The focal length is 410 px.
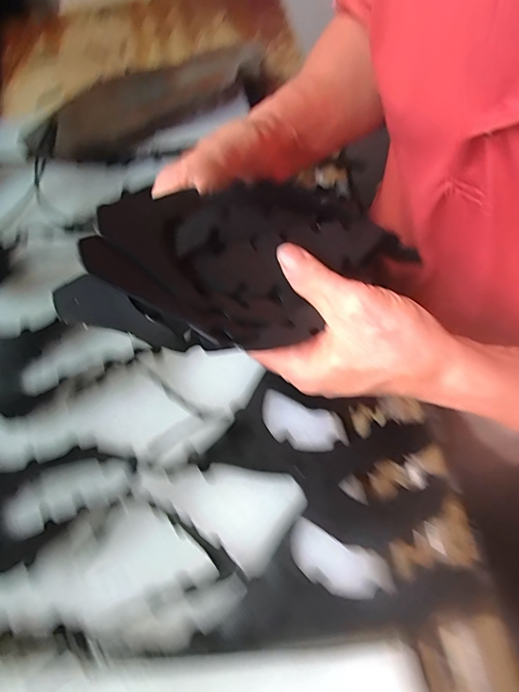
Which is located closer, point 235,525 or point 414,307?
point 414,307

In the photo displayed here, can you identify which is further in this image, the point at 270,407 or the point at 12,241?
the point at 12,241

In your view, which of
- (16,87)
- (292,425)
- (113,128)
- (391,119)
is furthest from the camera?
(16,87)

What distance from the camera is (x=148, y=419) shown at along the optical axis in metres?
0.355

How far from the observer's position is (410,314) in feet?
0.734

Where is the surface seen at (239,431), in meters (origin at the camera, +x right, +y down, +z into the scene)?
(-0.018, 0.074, 0.357)

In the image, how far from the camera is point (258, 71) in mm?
516

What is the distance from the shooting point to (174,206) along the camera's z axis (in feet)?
0.781

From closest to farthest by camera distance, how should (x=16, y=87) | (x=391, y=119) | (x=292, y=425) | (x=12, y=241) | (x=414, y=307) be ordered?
(x=414, y=307) < (x=391, y=119) < (x=292, y=425) < (x=12, y=241) < (x=16, y=87)

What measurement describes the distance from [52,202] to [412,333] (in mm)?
387

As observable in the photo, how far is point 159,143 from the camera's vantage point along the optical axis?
1.539 ft

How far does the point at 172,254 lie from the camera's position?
9.00 inches

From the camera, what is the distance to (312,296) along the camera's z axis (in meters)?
0.244

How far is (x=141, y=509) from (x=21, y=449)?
128mm

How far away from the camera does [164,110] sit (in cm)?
47.8

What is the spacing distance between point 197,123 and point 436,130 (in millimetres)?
325

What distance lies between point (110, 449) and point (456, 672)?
1.084 feet

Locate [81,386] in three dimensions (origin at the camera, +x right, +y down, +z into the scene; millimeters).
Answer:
(-159, 36, 366)

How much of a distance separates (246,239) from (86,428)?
0.223m

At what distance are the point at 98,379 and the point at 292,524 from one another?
0.674 ft

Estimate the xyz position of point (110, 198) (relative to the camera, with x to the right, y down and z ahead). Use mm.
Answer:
(-165, -163, 454)

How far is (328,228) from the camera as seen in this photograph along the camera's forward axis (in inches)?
10.63

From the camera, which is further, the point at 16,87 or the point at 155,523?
the point at 16,87
